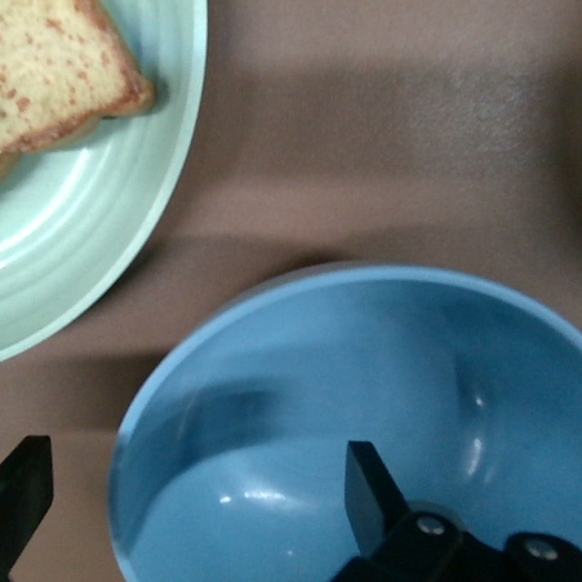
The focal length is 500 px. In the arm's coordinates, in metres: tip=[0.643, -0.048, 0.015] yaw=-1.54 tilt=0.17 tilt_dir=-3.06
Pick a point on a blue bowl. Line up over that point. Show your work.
Blue bowl: at (395, 389)
Going straight down, the gripper lands at: (200, 452)
Gap right in the image ~ 0.067 m
Gap up in the image ~ 0.020 m
Image right, in the arm's axes = (cos(yaw), sin(yaw)) = (cos(-1.54), sin(-1.54)) = (0.031, -1.000)
Image up, in the arm's axes = (-sin(yaw), cos(yaw)) = (1.000, 0.031)
Move = gap right * image right + gap up * image up = 0.067 * (0.031, -1.000) + 0.020 * (1.000, 0.031) = (0.022, -0.066) m
Target = tip + move = (0.643, -0.048) + (0.022, -0.066) = (0.665, -0.114) m
Distance to move = sqrt(0.022**2 + (-0.066)**2) = 0.070 m
Already lined up (within 0.02 m)? 0.070 >= 0.02, so no
